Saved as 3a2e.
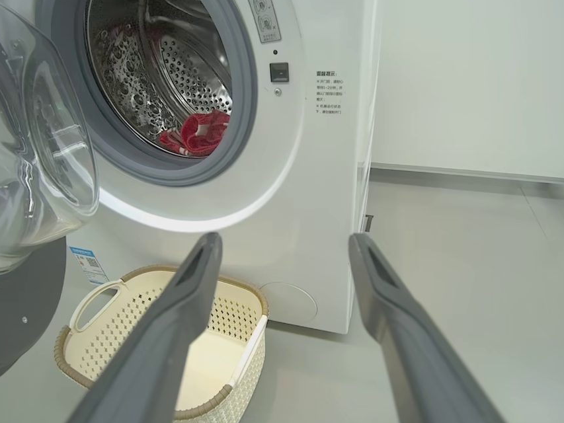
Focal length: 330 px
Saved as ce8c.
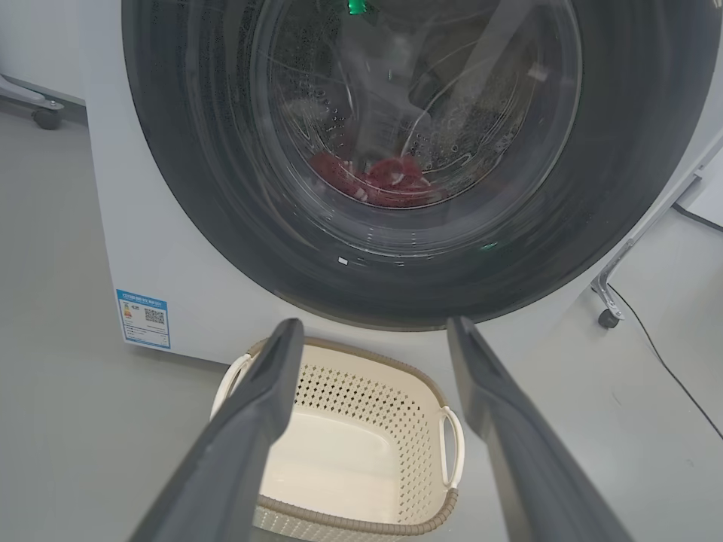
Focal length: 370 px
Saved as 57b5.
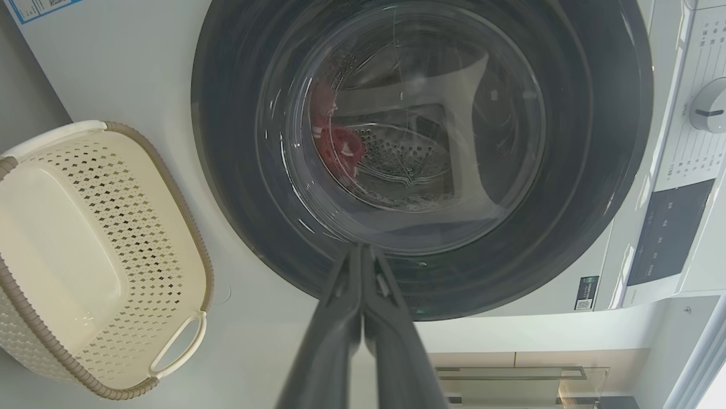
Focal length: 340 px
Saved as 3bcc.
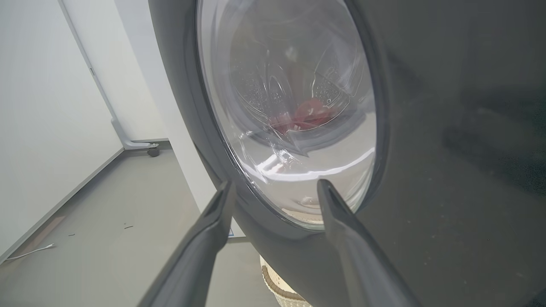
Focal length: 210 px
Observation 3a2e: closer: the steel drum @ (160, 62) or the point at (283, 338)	The point at (283, 338)
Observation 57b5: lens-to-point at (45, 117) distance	37.6 cm
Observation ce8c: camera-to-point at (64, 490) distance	33.8 cm
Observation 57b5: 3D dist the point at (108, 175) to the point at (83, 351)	21.6 cm
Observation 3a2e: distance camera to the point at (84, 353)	43.2 cm
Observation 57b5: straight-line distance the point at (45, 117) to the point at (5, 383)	30.2 cm
